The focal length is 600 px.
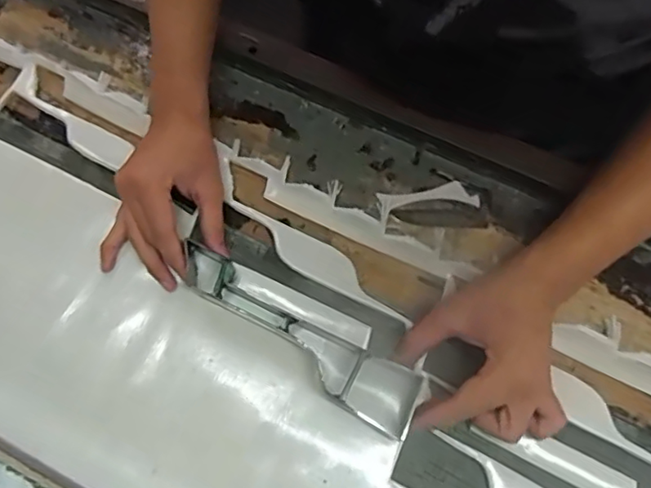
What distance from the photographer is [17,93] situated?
1.831 ft

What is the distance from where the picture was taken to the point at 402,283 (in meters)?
0.503

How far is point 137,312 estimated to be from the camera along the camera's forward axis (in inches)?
19.14

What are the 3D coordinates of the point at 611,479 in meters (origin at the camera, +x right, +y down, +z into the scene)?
(0.209, 0.172, 0.445)

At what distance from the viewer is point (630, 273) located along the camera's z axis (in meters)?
0.504

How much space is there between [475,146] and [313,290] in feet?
0.642

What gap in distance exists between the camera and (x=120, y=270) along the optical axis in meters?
0.498

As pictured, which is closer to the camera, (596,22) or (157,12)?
(596,22)

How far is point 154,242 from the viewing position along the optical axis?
470 millimetres

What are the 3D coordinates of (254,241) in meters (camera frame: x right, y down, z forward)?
(-0.061, -0.002, 0.510)

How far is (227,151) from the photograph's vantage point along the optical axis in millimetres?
532

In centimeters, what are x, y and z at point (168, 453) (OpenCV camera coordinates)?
(-11.9, 15.9, 44.7)

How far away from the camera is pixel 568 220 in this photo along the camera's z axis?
17.38 inches

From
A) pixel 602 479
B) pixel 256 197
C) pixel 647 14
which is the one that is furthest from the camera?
pixel 256 197

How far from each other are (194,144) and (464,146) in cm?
23.7

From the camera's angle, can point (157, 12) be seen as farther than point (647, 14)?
Yes

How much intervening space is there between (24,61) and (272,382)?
1.280 ft

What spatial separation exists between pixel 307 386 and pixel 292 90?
0.884 ft

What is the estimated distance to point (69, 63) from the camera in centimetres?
56.0

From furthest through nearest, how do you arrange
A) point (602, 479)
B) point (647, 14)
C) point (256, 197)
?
point (256, 197)
point (602, 479)
point (647, 14)

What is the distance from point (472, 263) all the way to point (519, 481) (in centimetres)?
17.2

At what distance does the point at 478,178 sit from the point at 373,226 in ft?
0.338
